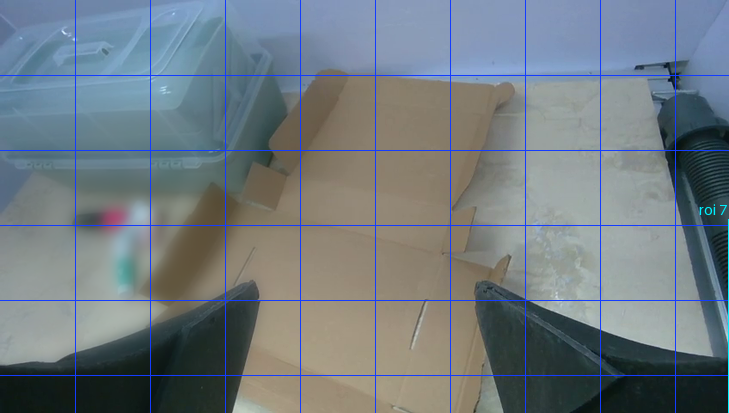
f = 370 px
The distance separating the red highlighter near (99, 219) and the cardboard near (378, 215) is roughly 48 cm.
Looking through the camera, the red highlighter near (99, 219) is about 62 cm away.
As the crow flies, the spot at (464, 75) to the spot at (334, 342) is 48 cm.
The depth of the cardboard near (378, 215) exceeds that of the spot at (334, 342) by 8 cm.
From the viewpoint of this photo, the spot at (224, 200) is 56 cm away.
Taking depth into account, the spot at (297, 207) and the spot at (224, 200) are 11 cm apart.
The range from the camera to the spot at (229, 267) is 53 cm.
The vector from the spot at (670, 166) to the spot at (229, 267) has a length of 60 cm.
